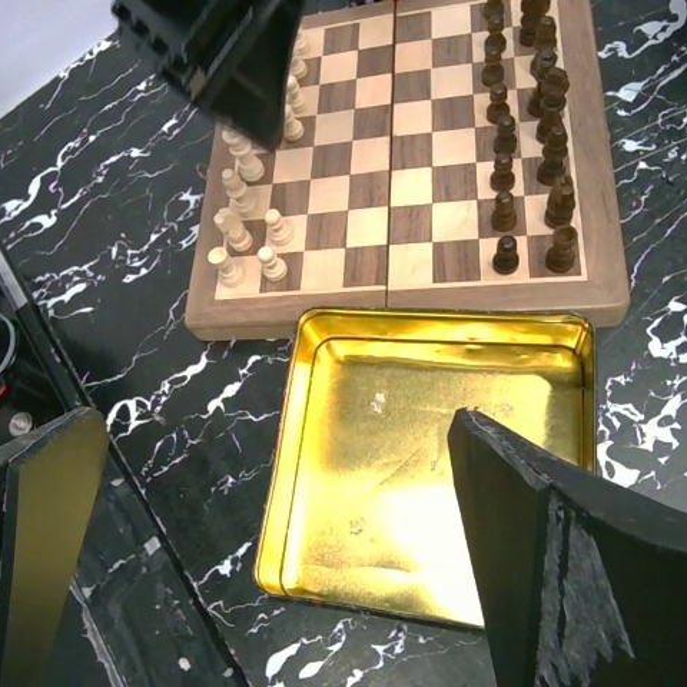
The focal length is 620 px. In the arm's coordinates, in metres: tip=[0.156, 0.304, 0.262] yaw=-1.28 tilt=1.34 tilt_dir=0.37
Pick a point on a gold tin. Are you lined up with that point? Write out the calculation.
Gold tin: at (385, 458)
Spot straight below the gripper: (408, 555)
Error right in the picture ≈ -0.010 m
Error up in the picture ≈ 0.057 m
Picture right, in the arm's axes = (cos(yaw), sin(yaw)) = (cos(-1.28), sin(-1.28)) = (0.287, -0.958)
Picture up, in the arm's axes = (-sin(yaw), cos(yaw)) = (0.958, 0.287)
Move = error right * picture right + error up * picture up = -0.010 * (0.287, -0.958) + 0.057 * (0.958, 0.287) = (0.052, 0.026) m
Goal = tip + move = (0.156, 0.304) + (0.052, 0.026) = (0.208, 0.330) m
Distance to move = sqrt(0.052^2 + 0.026^2) = 0.058 m
Lined up (within 0.02 m)? 0.058 >= 0.02, so no
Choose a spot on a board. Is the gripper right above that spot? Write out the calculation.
Board: at (242, 304)
Spot straight below the gripper: (408, 555)
Error right in the picture ≈ -0.098 m
Error up in the picture ≈ 0.167 m
Picture right, in the arm's axes = (cos(yaw), sin(yaw)) = (cos(-1.28), sin(-1.28)) = (0.287, -0.958)
Picture up, in the arm's axes = (-sin(yaw), cos(yaw)) = (0.958, 0.287)
Move = error right * picture right + error up * picture up = -0.098 * (0.287, -0.958) + 0.167 * (0.958, 0.287) = (0.132, 0.142) m
Goal = tip + move = (0.156, 0.304) + (0.132, 0.142) = (0.288, 0.446) m
Distance to move = sqrt(0.132^2 + 0.142^2) = 0.194 m
Lined up (within 0.02 m)? 0.194 >= 0.02, so no
